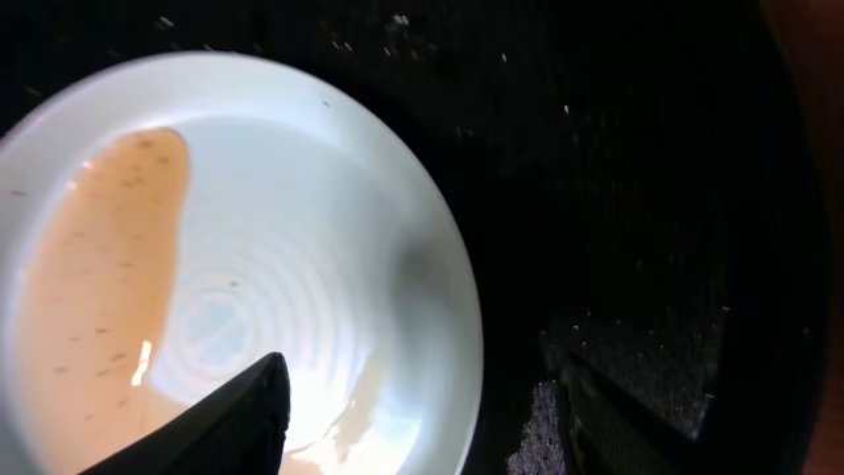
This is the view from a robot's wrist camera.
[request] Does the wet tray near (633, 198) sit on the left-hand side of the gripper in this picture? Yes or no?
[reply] No.
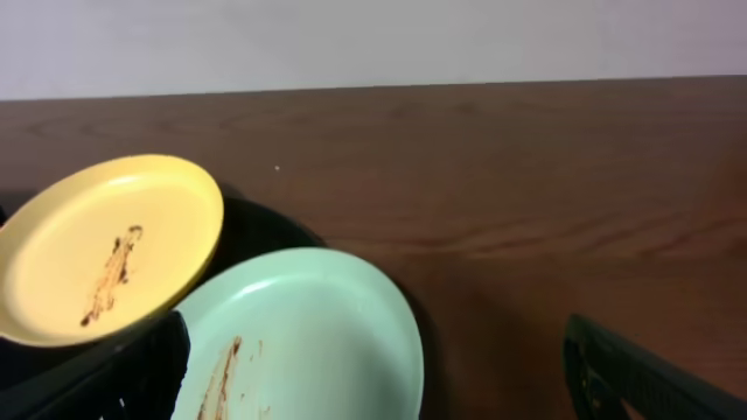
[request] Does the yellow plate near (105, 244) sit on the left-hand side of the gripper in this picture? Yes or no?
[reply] Yes.
